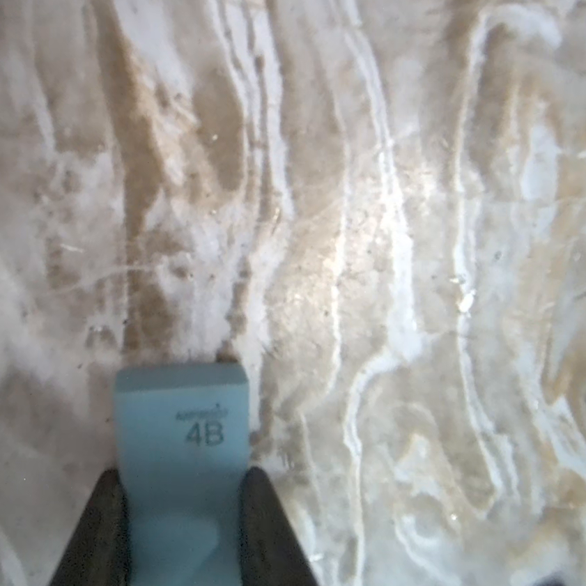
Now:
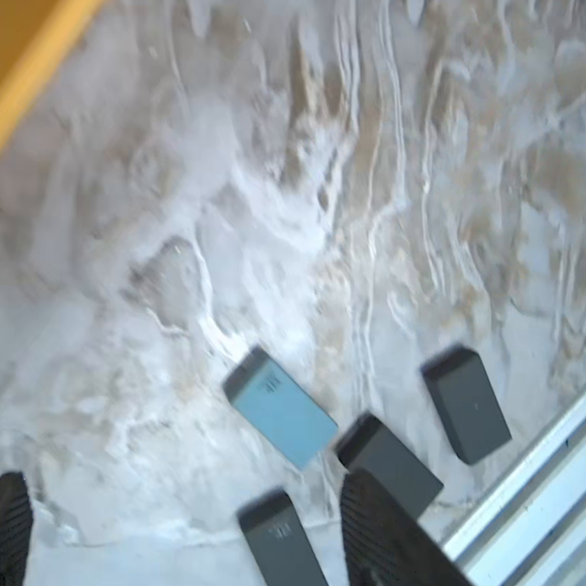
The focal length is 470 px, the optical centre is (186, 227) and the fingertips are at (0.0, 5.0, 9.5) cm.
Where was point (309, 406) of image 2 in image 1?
out of view
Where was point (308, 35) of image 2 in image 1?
[139, 9]
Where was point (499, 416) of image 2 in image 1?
out of view
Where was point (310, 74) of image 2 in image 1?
[159, 101]
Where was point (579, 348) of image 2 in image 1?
out of view
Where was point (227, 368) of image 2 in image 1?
out of view
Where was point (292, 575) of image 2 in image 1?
out of view
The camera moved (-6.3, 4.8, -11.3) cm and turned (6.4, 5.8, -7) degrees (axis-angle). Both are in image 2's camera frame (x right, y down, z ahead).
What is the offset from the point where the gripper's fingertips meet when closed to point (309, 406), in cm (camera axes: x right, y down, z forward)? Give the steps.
Same point in image 1: out of view, so can't triangulate
Estimated depth ≈ 20.1 cm
Right of the camera ≈ 5.2 cm
Down from the camera ≈ 7.2 cm
From the fingertips = (right, down, depth) − fingertips = (5.2, 7.2, 20.1) − (0.0, 5.0, 9.5) = (5.2, 2.2, 10.6) cm
If I closed now, would that point be between the fingertips? no
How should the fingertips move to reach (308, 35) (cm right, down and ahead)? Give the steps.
Same point in image 1: (139, 9)
Lens distortion: small
Corrected for the turn = (139, 9) rotated by (-6.4, -5.8, 7) degrees = (117, 61)
Shift in x = 117 − 308 = -191 px
Pixels from centre = 117 − 186 = -69 px
Depth = (focal length × move right − pixels from centre × move ahead) ÷ shift = (470 × (-6.3) − (-69) × (-11.3)) ÷ (-191) = (-2961 − 779.7) ÷ (-191) = -3740.7 ÷ (-191) = 19.6 cm
Right of the camera ≈ 5.1 cm
Down from the camera ≈ -7.5 cm
From the fingertips = (right, down, depth) − fingertips = (5.1, -7.5, 19.6) − (0.0, 5.0, 9.5) = (5.1, -12.5, 10.1) cm
If I closed now, would that point be between the fingertips? no
